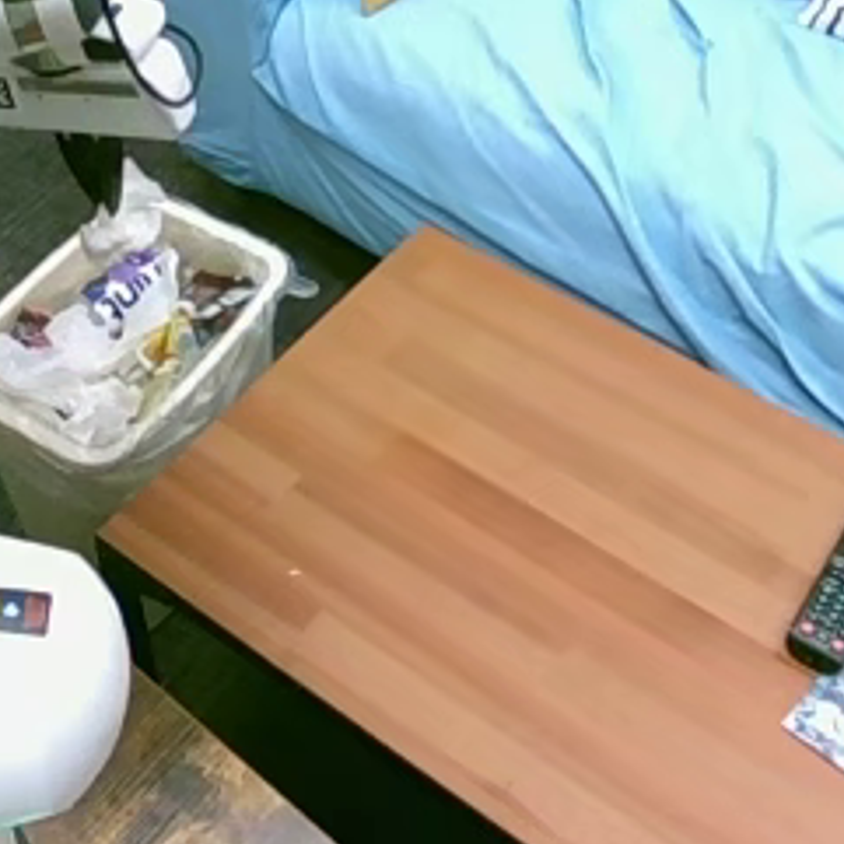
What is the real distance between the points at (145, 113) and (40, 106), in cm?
9.8
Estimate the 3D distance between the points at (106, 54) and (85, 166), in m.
0.15
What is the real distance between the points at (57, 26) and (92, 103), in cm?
16.8
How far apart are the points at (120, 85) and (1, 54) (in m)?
0.15
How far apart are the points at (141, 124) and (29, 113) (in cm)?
10.5
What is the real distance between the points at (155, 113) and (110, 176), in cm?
10.2
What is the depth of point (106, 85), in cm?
110.8
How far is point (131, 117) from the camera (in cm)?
111.9
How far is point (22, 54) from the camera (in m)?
0.97
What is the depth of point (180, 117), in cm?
111.0
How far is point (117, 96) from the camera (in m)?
1.11
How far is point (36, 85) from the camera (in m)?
1.13
